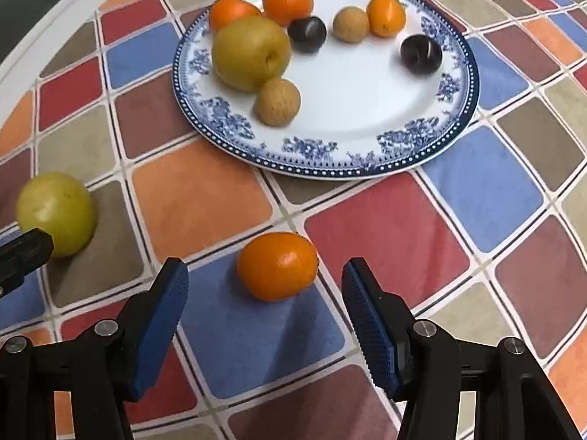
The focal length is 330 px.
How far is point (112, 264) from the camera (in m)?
0.17
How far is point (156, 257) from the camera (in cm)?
16.6
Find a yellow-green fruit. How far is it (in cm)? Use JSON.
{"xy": [54, 202], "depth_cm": 14.9}
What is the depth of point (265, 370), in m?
0.13
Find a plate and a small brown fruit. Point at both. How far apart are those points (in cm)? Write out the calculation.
Plate: pixel (370, 118), depth ≈ 19.0 cm
Small brown fruit: pixel (279, 98), depth ≈ 18.0 cm
Offset in the image plane ≈ 5.7 cm
Depth offset = 19.0 − 18.0 = 1.0 cm
Total distance = √(offset in the image plane² + depth offset²) = √(5.7² + 1.0²) = 5.8 cm
